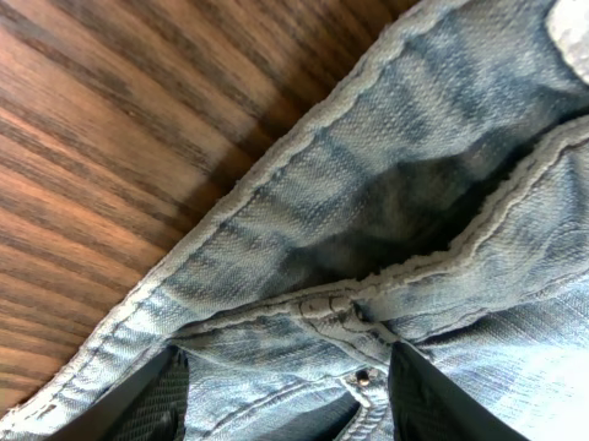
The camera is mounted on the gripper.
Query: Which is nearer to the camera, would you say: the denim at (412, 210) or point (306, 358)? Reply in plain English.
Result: From the camera's viewpoint, the closer of the denim at (412, 210) and point (306, 358) is the denim at (412, 210).
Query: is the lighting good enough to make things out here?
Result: yes, it's bright enough to see the textures clearly, though there are some dark shadows and a bright patch at the lower right.
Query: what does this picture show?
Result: a close-up of faded blue denim clothing lying on a striped brown wood surface, with dark gripper fingers at the bottom edge.
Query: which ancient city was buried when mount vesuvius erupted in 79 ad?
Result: pompeii, along with herculaneum
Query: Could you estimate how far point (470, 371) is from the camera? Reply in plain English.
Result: The image puts point (470, 371) at a depth of 4.7 inches.
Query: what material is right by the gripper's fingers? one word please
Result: denim
